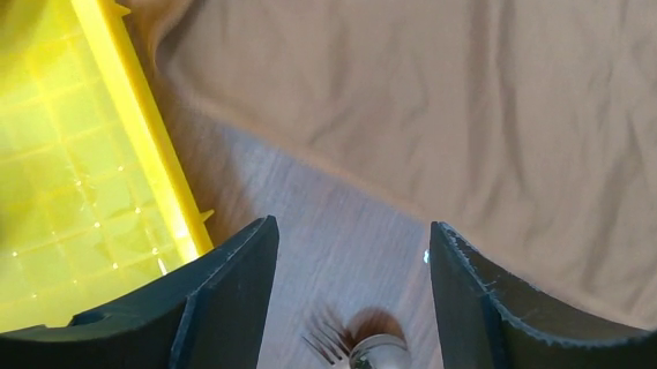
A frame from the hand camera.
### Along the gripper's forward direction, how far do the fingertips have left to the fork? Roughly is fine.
Approx. 0.02 meters.

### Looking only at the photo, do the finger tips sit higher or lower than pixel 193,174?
Lower.

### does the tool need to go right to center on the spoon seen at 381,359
Yes.

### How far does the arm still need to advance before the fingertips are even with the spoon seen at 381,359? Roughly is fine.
Approx. 0.01 meters.

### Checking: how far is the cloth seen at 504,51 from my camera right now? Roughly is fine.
Approx. 0.29 meters.

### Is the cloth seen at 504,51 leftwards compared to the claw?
No.

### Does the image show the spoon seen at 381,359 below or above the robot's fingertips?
Below.

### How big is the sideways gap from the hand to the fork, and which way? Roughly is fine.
Left: 0.02 meters.

